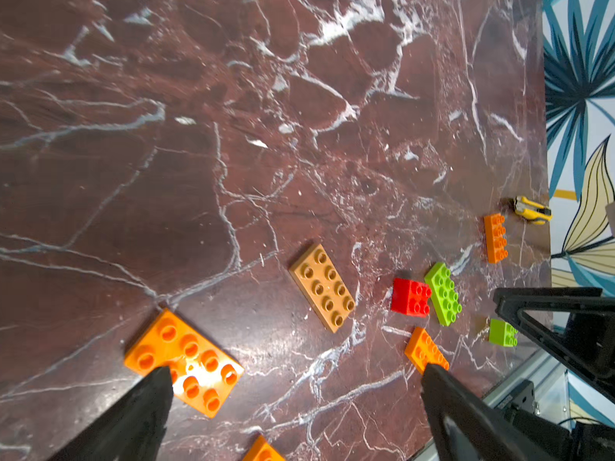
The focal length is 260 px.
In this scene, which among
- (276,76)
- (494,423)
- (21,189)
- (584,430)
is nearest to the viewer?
(494,423)

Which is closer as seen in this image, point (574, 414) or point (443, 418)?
point (443, 418)

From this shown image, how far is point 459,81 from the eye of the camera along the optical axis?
35.4 centimetres

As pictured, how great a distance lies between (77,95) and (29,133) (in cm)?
2.8

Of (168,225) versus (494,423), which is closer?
(494,423)

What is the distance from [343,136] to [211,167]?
0.12 meters

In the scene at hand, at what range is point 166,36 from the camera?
0.504 ft

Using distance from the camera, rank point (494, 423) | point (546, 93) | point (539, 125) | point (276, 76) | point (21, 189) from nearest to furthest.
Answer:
point (494, 423) → point (21, 189) → point (276, 76) → point (539, 125) → point (546, 93)

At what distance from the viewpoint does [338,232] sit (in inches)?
9.05

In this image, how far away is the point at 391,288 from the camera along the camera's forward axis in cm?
27.0

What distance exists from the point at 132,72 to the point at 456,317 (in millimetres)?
401

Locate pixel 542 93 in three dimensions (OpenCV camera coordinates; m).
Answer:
(0.473, -0.260, 0.542)

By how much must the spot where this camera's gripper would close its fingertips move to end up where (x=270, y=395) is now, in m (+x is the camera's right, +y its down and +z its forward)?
(-0.024, 0.064, 0.095)

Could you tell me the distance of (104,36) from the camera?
0.14 metres

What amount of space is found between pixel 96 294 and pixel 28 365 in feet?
0.13

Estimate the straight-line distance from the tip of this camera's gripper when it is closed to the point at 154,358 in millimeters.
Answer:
90

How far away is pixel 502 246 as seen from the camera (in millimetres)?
395

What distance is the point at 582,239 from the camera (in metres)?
0.56

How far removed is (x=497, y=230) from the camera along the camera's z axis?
381mm

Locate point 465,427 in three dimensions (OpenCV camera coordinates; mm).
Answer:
(44, 51, 74)

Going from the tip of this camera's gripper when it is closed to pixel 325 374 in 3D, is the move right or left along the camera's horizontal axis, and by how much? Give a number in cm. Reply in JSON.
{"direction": "right", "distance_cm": 1.9}

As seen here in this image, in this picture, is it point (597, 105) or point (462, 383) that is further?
point (597, 105)

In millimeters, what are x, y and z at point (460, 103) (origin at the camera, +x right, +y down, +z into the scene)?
(204, -160, 355)

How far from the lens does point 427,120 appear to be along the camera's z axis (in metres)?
0.31

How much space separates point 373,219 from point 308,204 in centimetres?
7.7

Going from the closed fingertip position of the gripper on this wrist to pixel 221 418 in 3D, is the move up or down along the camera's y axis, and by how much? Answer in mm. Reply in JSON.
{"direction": "down", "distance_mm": 67}

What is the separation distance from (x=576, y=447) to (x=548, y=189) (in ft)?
1.40
